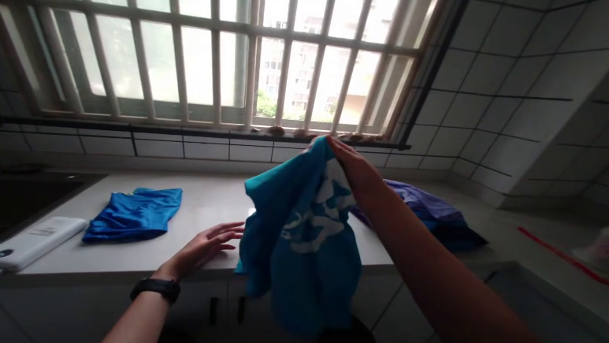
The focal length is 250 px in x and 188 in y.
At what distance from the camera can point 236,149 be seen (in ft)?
2.786

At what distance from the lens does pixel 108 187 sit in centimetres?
64.0

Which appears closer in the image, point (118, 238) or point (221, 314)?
point (118, 238)

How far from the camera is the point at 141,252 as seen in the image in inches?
19.08

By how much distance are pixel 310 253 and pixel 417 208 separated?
1.237 feet

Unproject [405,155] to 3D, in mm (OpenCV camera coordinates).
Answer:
(393, -82, 1004)

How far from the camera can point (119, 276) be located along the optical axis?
0.496 meters

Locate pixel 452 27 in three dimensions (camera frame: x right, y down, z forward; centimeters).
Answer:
(41.5, -53.4, 76.5)

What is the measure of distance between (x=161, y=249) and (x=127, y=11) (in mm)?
747

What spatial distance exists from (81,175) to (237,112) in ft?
1.763

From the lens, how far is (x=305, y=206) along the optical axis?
0.286m

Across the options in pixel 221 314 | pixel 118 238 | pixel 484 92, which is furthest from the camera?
pixel 484 92

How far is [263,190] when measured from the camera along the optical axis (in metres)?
0.262

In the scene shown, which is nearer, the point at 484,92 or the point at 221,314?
the point at 221,314

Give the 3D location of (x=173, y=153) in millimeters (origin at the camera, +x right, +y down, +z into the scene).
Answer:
(-442, -80, 811)

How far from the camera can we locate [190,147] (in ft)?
2.681

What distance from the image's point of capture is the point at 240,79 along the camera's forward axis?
0.861 meters

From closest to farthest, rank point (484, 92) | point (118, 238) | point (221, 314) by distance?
point (118, 238)
point (221, 314)
point (484, 92)

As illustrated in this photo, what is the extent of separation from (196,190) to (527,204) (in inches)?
43.12

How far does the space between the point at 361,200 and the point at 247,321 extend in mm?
506

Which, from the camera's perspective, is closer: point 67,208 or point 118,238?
point 118,238

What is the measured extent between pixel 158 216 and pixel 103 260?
0.141 metres

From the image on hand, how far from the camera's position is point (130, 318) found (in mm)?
267
